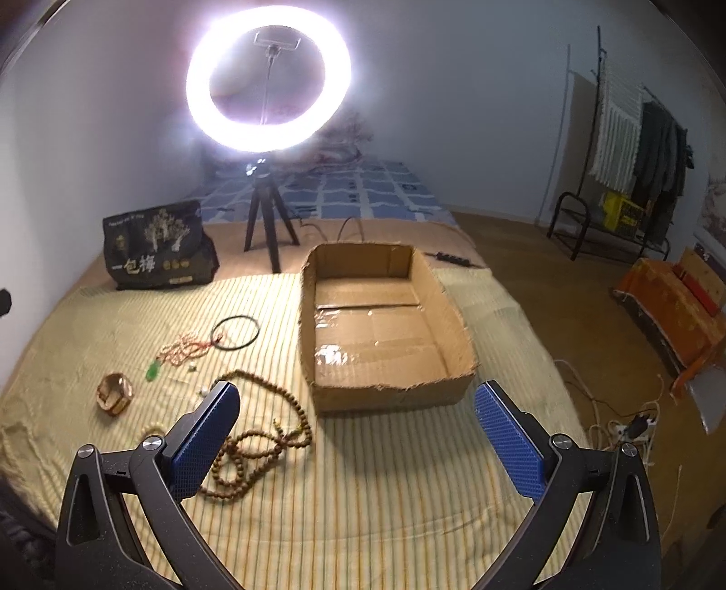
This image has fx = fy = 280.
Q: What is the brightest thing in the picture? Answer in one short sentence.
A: The brightest thing is the glowing ring light on the tripod.
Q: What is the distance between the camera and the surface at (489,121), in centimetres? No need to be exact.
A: About 135 centimeters from the camera.
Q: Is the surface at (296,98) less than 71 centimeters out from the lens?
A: Yes
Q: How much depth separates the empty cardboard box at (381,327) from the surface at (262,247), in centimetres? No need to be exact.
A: The surface at (262,247) is farther by 18 centimeters.
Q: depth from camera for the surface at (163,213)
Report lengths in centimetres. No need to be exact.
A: The surface at (163,213) sits about 36 centimeters away.
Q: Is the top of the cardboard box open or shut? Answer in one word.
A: Open
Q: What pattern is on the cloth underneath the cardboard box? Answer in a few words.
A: Thin stripes
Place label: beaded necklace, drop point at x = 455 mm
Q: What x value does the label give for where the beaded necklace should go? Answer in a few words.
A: 455 mm
